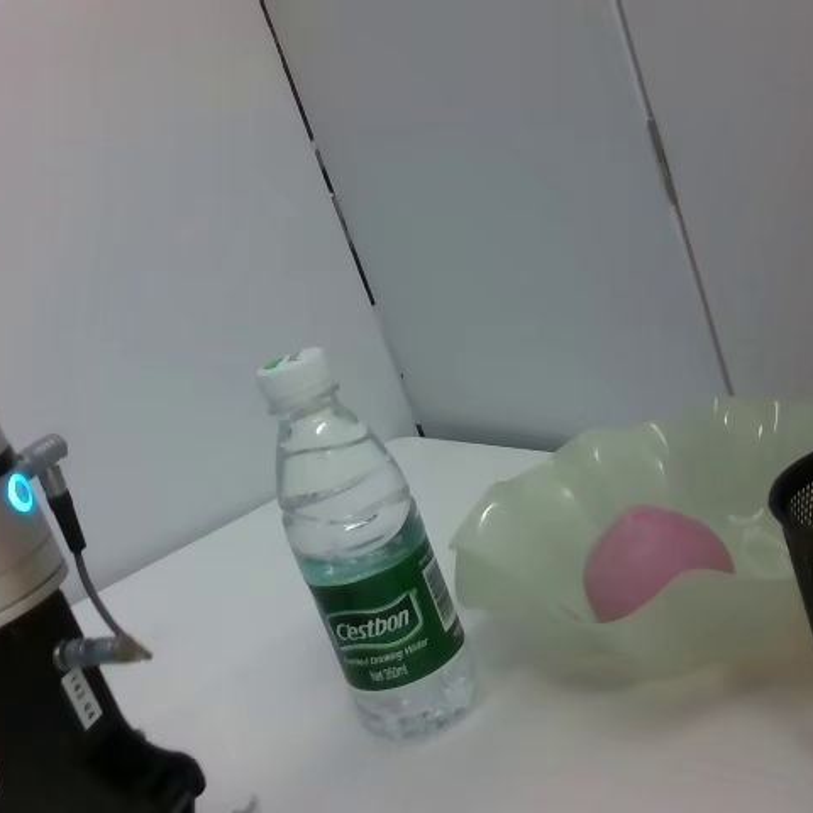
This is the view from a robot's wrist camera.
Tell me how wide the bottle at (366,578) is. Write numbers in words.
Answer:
six centimetres
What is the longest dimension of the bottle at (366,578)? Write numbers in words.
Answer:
eighteen centimetres
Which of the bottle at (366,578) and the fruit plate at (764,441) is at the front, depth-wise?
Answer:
the bottle
